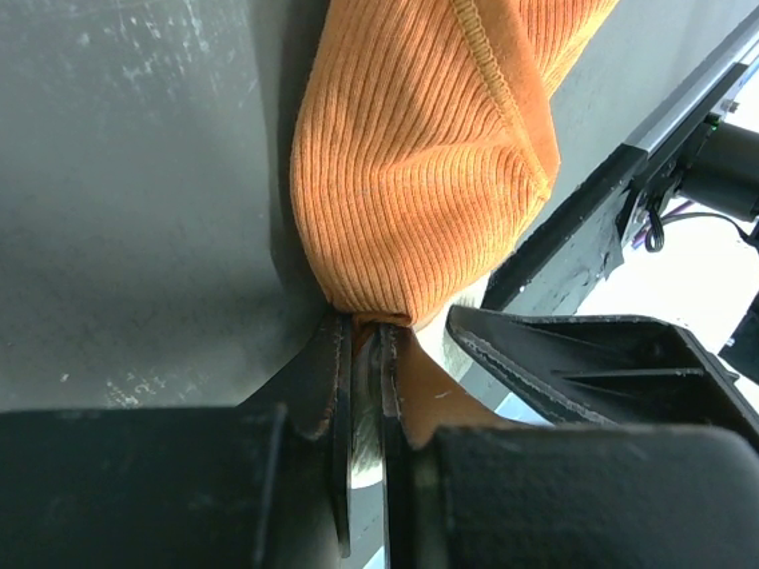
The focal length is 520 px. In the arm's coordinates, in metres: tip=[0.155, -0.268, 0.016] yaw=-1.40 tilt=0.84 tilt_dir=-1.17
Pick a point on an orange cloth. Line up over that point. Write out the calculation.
Orange cloth: pixel (457, 27)
Going straight down, the gripper lands at: (347, 301)
Error right in the image ≈ 0.010 m
Error up in the image ≈ 0.080 m
Image right, in the arm's axes = (cos(yaw), sin(yaw)) = (cos(-1.40), sin(-1.40)) = (0.170, -0.985)
Image up, in the arm's axes = (-sin(yaw), cos(yaw)) = (0.985, 0.170)
Move = error right × image right + error up × image up = 0.010 × (0.170, -0.985) + 0.080 × (0.985, 0.170) = (0.080, 0.004) m
Target = tip + move = (0.155, -0.268) + (0.080, 0.004) = (0.235, -0.264) m
Length of the move = √(0.080² + 0.004²) = 0.080 m
Lined up before the move (within 0.02 m)? 0.080 ≥ 0.02, so no
